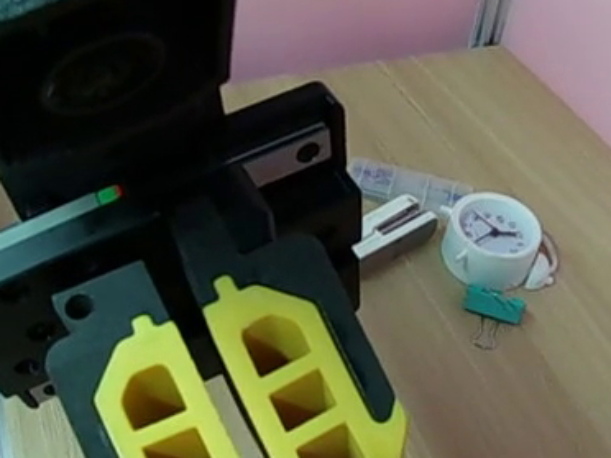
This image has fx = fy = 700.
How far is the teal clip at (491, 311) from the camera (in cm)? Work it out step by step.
Real size ≈ 5.0 cm
Opposite edges: (480, 347), (498, 292)
Size in pixels = √((498 - 480)² + (347 - 292)²) = 58 px
Distance = focal length × real size / size in pixels = 700 × 5.0 / 58 = 60.3 cm
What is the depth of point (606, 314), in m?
0.589
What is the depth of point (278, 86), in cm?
81.5
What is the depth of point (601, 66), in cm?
79.0
